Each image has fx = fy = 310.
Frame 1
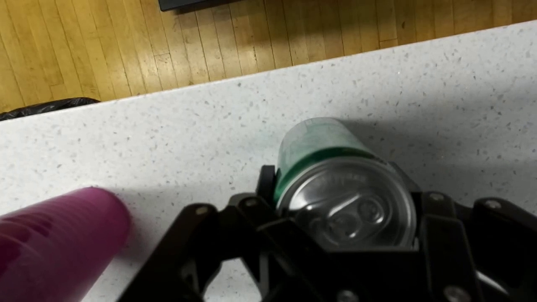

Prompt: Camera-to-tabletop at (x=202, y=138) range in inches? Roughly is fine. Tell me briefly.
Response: About 9 inches.

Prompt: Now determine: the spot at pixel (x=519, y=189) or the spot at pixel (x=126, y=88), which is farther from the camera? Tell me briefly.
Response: The spot at pixel (x=126, y=88) is further.

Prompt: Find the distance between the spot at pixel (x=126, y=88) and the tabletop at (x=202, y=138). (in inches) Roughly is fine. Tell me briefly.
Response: My estimate is 41 inches.

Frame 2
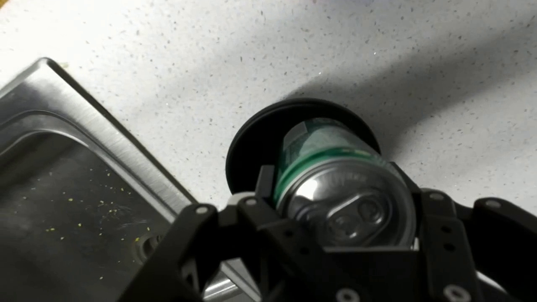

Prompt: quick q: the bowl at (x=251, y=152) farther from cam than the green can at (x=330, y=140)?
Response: Yes

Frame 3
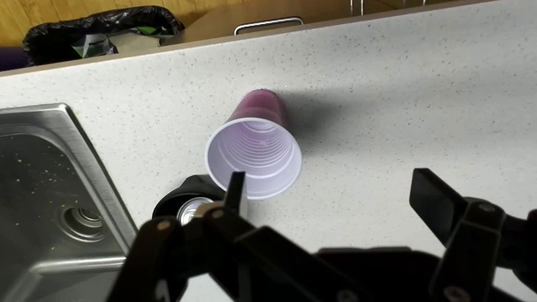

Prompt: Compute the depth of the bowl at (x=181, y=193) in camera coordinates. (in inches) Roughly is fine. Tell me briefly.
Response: Around 16 inches.

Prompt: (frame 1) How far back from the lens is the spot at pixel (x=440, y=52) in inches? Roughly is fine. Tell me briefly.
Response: The camera is 8 inches from the spot at pixel (x=440, y=52).

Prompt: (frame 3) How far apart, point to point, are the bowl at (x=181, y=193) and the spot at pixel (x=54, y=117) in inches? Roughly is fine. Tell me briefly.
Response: Straight line: 7 inches.

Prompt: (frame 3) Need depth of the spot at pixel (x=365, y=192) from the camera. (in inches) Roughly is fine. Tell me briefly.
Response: I'd say 18 inches.

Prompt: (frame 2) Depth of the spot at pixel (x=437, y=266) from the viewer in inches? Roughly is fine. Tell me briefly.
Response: About 3 inches.

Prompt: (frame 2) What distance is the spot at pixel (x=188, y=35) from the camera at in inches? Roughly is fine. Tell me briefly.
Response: About 10 inches.

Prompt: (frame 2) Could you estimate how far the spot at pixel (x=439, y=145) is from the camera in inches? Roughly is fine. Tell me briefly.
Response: About 12 inches.

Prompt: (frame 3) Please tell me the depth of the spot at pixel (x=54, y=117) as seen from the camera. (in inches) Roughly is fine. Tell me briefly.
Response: 16 inches or so.

